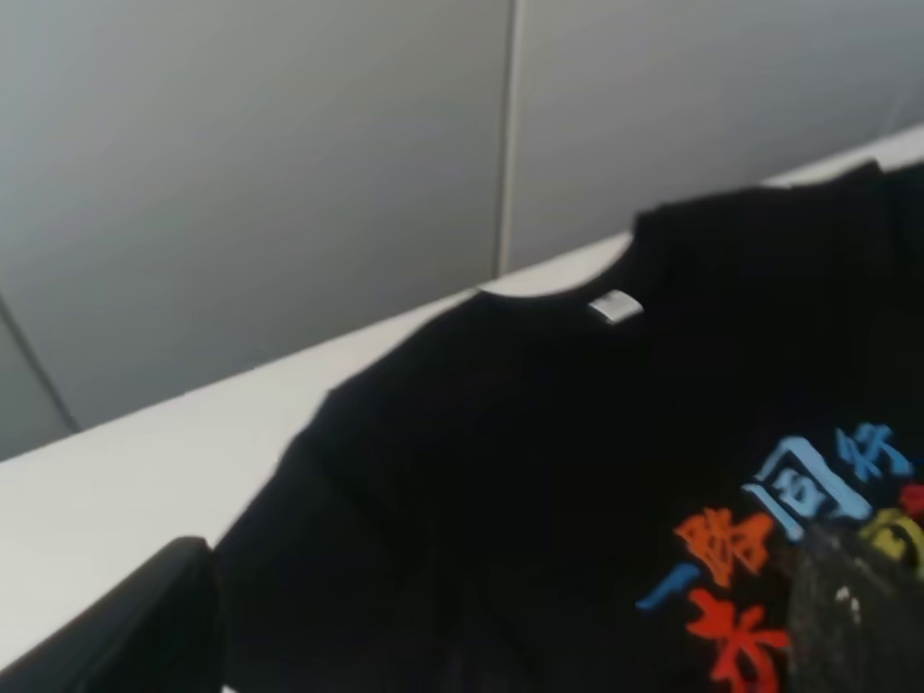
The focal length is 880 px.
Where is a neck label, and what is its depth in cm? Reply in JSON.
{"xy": [618, 305], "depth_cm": 56.9}
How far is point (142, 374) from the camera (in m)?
0.685
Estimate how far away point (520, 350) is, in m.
0.558
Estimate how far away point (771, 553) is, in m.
0.475
